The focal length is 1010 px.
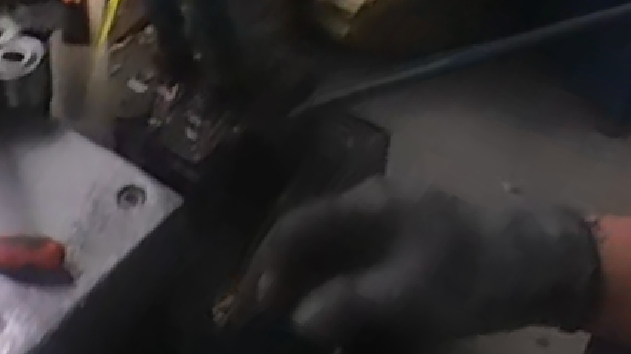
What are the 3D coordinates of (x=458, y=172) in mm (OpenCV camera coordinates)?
(178, -5, 1264)

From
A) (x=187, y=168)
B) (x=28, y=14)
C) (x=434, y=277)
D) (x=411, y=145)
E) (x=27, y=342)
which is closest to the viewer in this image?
(x=434, y=277)

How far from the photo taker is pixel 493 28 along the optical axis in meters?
1.285

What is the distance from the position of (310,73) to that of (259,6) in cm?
37.2

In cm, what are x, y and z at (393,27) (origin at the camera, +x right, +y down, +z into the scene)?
(9.9, -19.0, 129.9)

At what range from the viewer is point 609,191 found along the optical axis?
121.3 cm

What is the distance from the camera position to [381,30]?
1300 millimetres

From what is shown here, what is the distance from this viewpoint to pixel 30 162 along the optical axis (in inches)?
27.43

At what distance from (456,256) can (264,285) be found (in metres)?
0.092

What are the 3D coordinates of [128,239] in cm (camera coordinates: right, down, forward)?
(-12.0, 4.0, 63.9)

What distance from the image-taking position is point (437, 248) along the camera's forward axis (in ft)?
1.477

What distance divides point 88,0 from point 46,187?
156 millimetres

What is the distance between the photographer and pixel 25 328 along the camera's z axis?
1.957 ft

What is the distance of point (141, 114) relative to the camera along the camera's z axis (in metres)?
0.828

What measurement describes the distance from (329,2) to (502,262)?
90.0 centimetres

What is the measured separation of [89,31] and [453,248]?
1.360 feet

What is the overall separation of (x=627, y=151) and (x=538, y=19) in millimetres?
197

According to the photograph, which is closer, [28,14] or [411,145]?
[28,14]

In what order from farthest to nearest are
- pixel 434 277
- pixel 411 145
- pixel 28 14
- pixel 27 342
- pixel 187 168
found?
pixel 411 145 > pixel 28 14 > pixel 187 168 > pixel 27 342 > pixel 434 277

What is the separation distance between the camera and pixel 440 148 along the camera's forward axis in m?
1.257

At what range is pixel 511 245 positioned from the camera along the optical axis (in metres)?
0.461

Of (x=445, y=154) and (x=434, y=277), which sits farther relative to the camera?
(x=445, y=154)

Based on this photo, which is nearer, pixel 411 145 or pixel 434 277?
pixel 434 277
